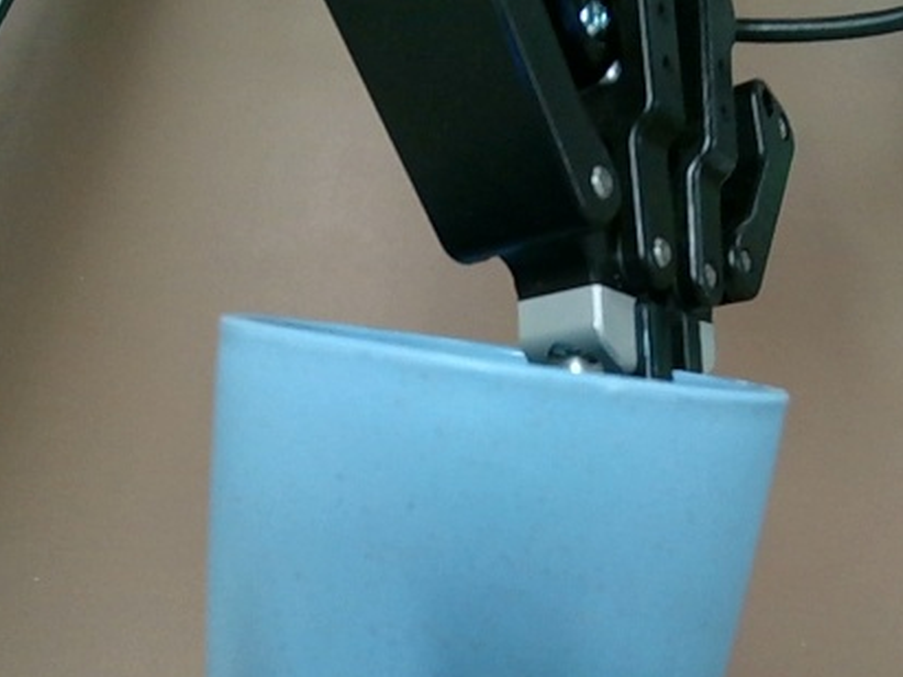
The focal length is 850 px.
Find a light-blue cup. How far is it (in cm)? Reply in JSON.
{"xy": [480, 555], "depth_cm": 8.9}
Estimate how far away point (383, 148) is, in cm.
69.5
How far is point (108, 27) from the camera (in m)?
0.718
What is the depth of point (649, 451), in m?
0.090
